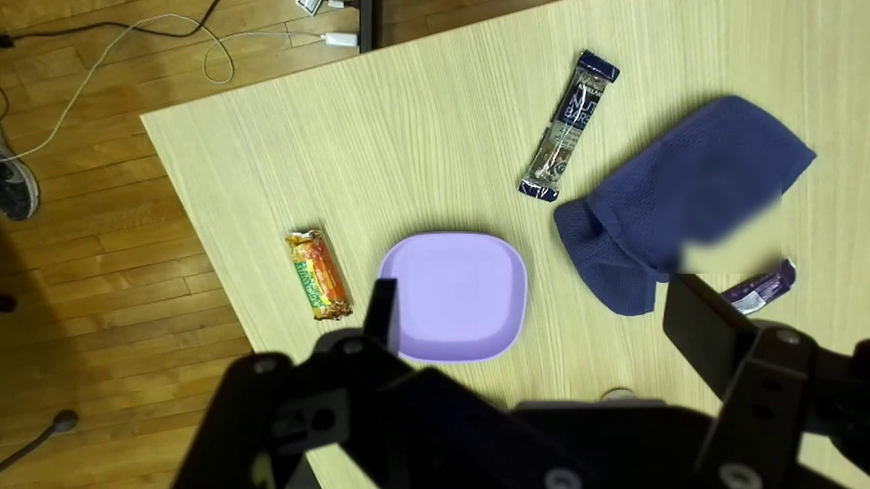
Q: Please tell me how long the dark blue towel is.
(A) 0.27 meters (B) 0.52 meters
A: (A)
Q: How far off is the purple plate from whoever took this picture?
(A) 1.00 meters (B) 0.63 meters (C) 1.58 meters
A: (B)
